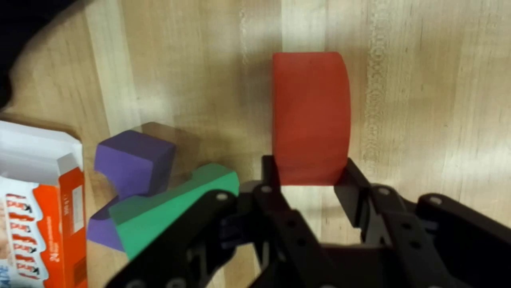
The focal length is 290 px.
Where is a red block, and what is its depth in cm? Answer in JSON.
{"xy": [311, 83], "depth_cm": 15.0}
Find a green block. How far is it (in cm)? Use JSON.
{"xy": [142, 215], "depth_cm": 15.6}
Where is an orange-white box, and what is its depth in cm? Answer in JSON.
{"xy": [41, 158], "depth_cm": 23.1}
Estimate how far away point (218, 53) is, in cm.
19.7
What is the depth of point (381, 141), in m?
0.197
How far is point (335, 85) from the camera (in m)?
0.148
